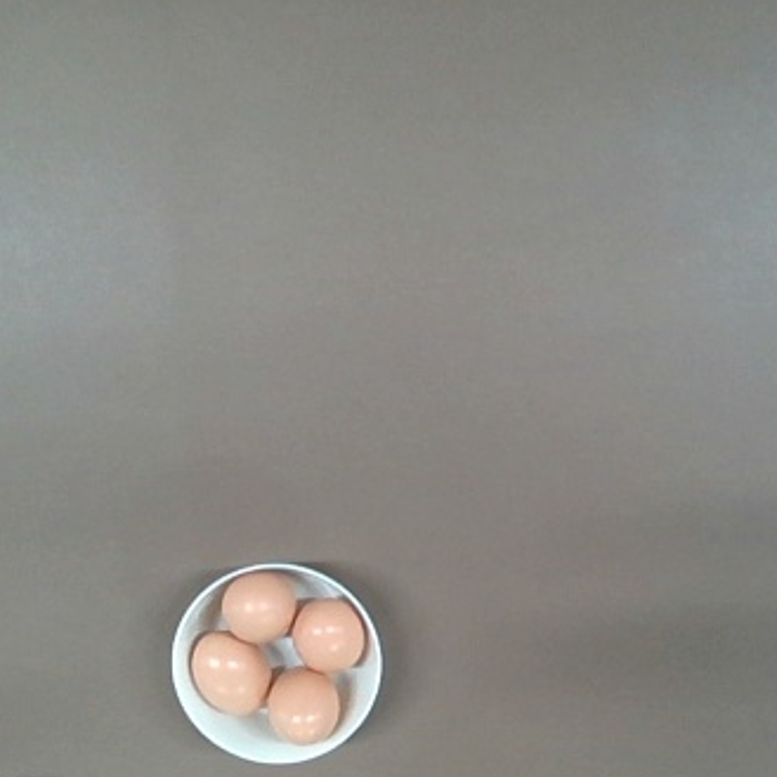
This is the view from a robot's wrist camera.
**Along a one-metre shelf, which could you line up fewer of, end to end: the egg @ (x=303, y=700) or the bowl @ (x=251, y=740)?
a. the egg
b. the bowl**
b.

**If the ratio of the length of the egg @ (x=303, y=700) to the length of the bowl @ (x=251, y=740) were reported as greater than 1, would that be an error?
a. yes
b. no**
a.

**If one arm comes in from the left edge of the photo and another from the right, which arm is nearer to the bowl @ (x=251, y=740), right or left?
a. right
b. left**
b.

